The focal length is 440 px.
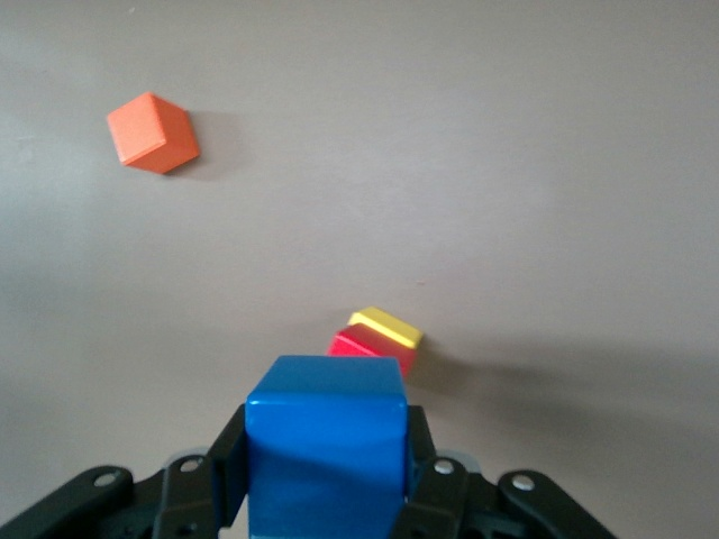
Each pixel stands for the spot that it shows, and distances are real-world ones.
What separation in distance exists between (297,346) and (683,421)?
30.9 centimetres

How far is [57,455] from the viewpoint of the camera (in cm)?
48.4

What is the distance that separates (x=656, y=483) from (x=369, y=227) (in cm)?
29.6

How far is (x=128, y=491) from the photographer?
106 millimetres

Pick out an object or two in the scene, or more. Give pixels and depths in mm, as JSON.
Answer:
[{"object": "blue block", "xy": [327, 439], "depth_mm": 129}, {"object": "red block", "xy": [365, 347], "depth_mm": 279}]

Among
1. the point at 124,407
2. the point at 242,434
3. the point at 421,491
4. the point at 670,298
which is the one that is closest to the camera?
the point at 421,491

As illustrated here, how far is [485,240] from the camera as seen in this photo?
350 millimetres

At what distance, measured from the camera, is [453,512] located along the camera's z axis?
0.094m

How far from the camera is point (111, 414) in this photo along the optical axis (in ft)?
1.511

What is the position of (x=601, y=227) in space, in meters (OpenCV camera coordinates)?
(0.181, -0.033, 0.326)

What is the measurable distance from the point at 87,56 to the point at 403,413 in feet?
1.700

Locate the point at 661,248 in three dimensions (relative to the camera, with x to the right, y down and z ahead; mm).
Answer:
(219, -17, 316)

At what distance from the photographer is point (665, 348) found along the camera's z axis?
317 millimetres

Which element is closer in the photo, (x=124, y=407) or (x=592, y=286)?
(x=592, y=286)

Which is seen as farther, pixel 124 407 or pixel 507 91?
pixel 124 407

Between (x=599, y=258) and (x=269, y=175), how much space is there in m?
0.286

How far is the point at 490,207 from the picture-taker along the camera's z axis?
1.140ft

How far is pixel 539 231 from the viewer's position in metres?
0.338
